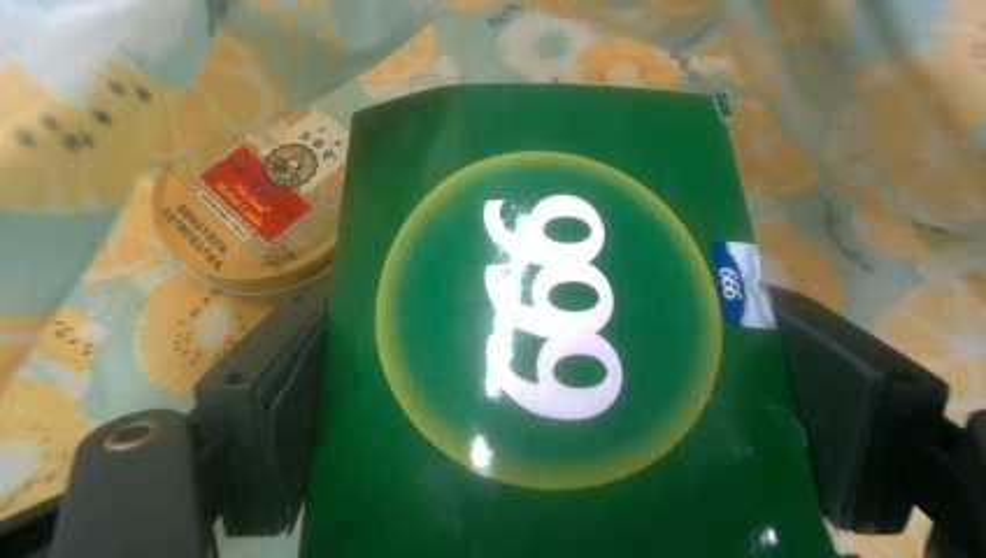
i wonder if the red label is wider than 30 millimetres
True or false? False
